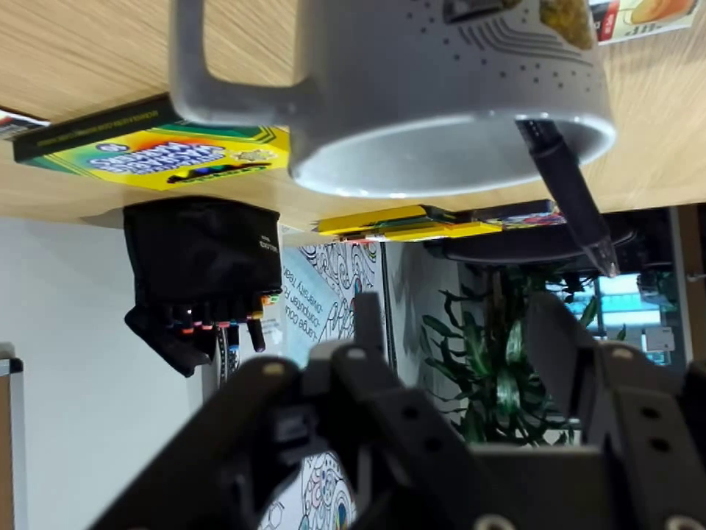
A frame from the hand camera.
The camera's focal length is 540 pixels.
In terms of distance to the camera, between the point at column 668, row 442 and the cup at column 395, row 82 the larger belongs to the cup at column 395, row 82.
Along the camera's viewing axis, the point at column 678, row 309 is 4418mm out.
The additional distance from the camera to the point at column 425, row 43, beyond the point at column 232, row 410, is 20mm.
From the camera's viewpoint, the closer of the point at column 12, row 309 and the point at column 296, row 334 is the point at column 12, row 309.
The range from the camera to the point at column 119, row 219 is 732mm.
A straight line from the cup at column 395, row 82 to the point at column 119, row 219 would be 690mm long.
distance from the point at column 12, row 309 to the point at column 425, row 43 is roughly 719mm
